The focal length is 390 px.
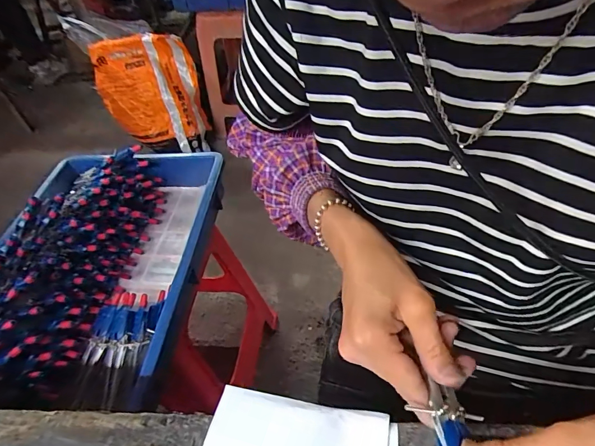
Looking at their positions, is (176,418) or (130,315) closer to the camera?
(176,418)

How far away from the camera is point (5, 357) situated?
0.416 metres

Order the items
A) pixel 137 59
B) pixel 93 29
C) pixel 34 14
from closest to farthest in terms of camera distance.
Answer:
pixel 137 59 < pixel 93 29 < pixel 34 14

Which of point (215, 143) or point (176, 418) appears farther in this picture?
point (215, 143)

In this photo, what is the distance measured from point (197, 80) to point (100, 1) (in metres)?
1.240

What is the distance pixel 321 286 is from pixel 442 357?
82.5 cm

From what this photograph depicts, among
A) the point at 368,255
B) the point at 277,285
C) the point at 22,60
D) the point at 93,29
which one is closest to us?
the point at 368,255

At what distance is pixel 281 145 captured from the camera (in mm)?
386

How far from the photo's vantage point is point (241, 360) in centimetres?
78.5

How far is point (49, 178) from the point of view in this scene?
63.3 centimetres

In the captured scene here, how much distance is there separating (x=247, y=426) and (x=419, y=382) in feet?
0.461

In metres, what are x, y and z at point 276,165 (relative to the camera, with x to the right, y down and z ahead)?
(-0.019, -0.055, 0.375)

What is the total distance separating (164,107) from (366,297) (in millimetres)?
1348

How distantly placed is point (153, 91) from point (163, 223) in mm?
886

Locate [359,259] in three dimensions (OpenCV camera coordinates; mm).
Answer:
(45, 26, 276)

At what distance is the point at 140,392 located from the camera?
16.23 inches

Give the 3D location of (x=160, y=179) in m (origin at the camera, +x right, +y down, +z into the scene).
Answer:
(-0.233, -0.075, 0.684)

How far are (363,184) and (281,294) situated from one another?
2.636ft

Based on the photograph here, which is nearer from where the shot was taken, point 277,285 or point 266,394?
point 266,394

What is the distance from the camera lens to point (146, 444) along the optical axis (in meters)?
0.295

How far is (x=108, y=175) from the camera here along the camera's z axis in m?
0.598

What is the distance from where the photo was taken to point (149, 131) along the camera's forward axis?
140.2cm

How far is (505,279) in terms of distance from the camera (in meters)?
0.279
